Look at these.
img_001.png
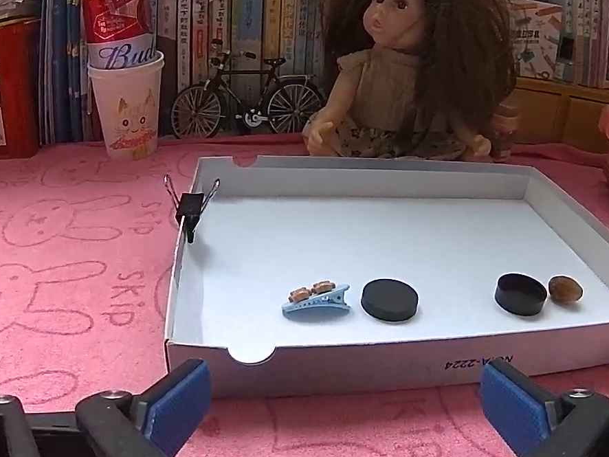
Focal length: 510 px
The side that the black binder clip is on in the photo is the left.
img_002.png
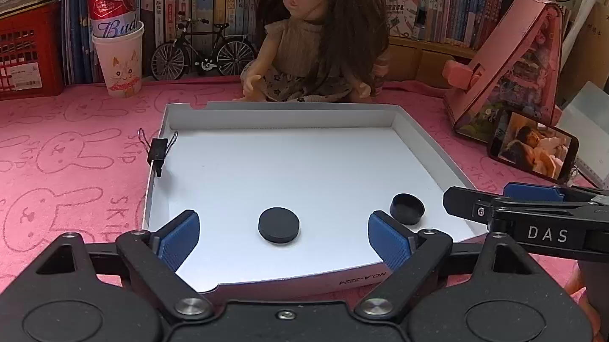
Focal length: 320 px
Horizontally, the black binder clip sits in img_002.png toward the left.
